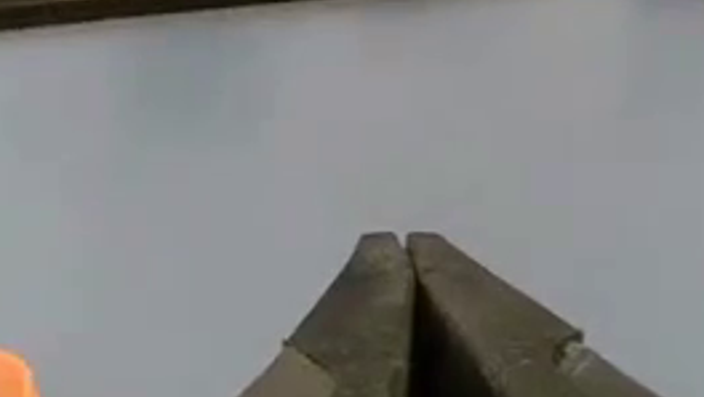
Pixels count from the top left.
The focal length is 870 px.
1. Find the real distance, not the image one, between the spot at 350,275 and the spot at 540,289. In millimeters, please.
About 303mm.
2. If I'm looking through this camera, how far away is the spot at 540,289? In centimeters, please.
About 38.3cm.
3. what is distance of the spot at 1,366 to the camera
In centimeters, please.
About 28.3cm.
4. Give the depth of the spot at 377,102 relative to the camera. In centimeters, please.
About 50.2cm.
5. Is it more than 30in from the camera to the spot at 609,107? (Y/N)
N.
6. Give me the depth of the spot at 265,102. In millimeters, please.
About 509mm.
